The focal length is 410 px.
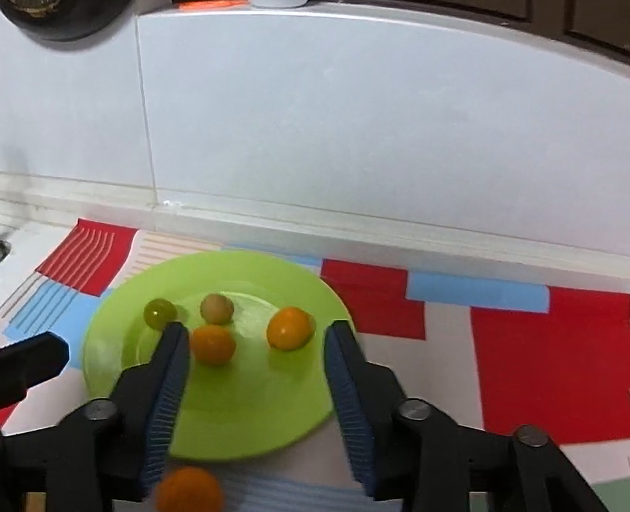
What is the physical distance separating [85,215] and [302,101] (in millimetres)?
293

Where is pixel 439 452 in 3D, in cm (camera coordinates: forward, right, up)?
(6.9, 2.4, -3.7)

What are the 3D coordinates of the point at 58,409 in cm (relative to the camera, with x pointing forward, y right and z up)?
(25.5, -19.1, -12.4)

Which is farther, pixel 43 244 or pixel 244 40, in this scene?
pixel 43 244

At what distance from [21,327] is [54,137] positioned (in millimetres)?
227

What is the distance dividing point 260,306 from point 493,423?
22.3 cm

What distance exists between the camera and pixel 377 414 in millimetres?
82

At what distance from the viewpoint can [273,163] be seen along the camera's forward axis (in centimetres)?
37.6

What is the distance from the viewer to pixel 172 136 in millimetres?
373

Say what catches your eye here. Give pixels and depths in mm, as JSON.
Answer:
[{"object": "green plate", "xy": [252, 422], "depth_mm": 265}, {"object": "orange", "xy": [190, 496], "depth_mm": 196}]

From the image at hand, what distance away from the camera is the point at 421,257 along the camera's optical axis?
39.3cm

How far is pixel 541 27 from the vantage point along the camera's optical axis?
31.2cm

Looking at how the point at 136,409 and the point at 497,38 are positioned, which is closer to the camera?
the point at 136,409

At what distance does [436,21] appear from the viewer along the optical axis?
0.295 metres

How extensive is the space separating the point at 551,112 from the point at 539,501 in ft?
1.121

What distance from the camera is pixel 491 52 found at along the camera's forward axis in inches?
11.18

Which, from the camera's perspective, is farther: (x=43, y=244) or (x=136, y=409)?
(x=43, y=244)

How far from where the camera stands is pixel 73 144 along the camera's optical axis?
394mm
